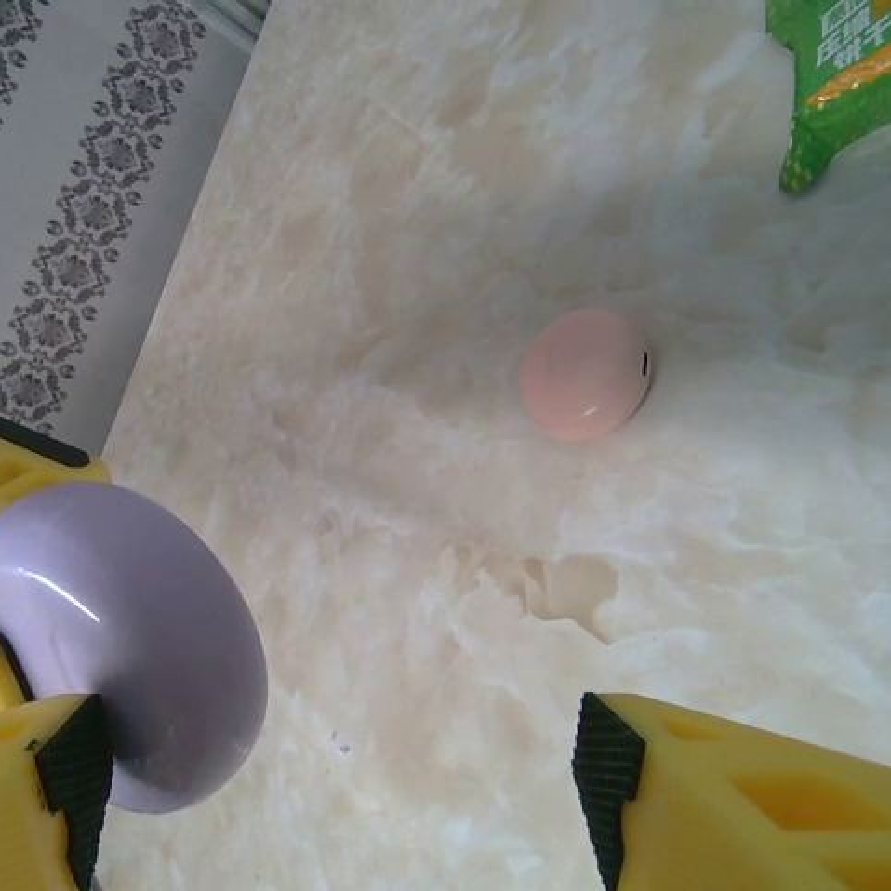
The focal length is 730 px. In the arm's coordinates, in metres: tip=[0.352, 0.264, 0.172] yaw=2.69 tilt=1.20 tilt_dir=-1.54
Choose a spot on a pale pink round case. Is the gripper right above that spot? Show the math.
Pale pink round case: pixel (586, 367)
Where the gripper would land: (827, 797)
Error right in the picture ~ -0.027 m
Error up in the picture ~ 0.138 m
Picture right, in the arm's axes = (cos(yaw), sin(yaw)) = (cos(2.69), sin(2.69)) = (-0.900, 0.436)
Picture up, in the arm's axes = (-sin(yaw), cos(yaw)) = (-0.436, -0.900)
Move = error right * picture right + error up * picture up = -0.027 * (-0.900, 0.436) + 0.138 * (-0.436, -0.900) = (-0.036, -0.136) m
Goal = tip + move = (0.352, 0.264) + (-0.036, -0.136) = (0.316, 0.128) m
Distance to move = sqrt((-0.036)**2 + (-0.136)**2) = 0.141 m
Lined up (within 0.02 m)? 0.141 >= 0.02, so no
